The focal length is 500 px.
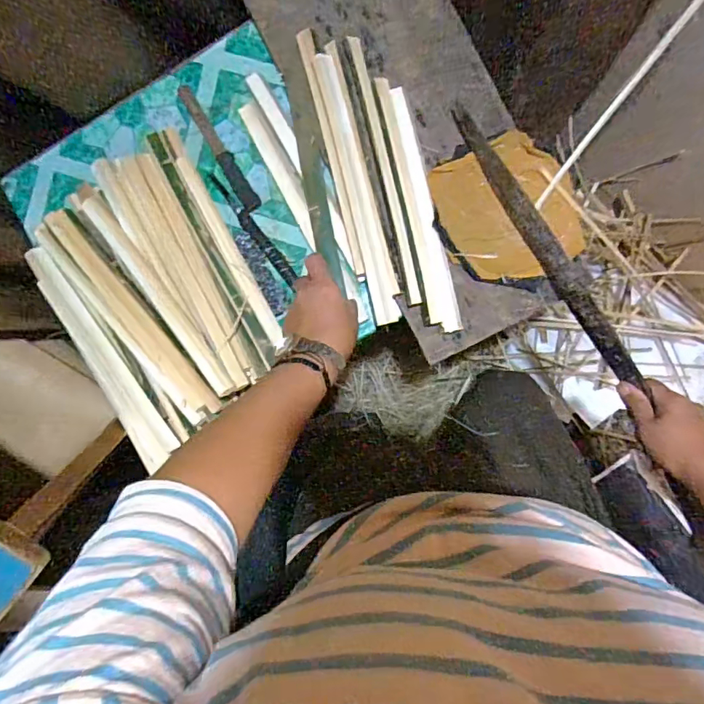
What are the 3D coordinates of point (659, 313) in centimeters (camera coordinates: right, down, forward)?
(50.2, -6.2, 81.0)

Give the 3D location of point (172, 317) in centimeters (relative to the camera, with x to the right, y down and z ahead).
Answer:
(-19.6, -3.8, 54.3)

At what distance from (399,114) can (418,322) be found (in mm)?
238

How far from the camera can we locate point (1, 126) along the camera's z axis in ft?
2.024

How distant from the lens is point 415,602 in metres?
0.218

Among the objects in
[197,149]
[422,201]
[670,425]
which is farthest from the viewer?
[197,149]

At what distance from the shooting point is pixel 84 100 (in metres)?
0.670

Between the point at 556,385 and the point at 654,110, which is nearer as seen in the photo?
the point at 654,110

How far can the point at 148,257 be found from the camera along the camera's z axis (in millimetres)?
568

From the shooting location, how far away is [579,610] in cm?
21.4

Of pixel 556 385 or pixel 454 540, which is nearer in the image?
pixel 454 540

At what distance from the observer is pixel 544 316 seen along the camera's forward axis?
878mm

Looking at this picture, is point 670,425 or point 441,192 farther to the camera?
point 441,192

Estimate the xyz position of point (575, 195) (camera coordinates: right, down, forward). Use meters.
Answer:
(0.252, -0.177, 0.560)

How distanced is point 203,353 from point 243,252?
0.465ft

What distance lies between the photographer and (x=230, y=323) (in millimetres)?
555

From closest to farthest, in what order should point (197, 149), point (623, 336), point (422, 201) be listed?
1. point (422, 201)
2. point (197, 149)
3. point (623, 336)

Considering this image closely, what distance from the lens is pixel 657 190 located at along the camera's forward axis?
0.731 m

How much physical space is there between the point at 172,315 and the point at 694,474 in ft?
1.771

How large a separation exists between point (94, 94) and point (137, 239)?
0.262 meters

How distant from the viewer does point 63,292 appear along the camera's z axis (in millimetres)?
601

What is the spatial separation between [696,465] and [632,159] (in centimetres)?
48.3

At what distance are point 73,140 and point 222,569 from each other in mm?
588
